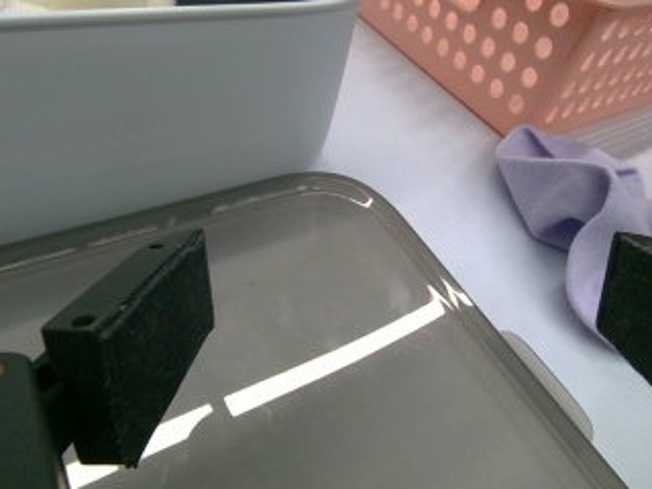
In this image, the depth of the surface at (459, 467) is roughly 128mm.
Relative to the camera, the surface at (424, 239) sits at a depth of 187mm.
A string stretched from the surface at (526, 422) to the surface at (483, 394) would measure 16mm.
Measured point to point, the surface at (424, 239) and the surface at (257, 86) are 91mm apart.
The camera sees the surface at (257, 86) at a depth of 147mm.
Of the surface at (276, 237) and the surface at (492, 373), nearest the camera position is the surface at (492, 373).
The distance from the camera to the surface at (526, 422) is 138mm.
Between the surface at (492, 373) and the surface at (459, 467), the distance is 34mm.
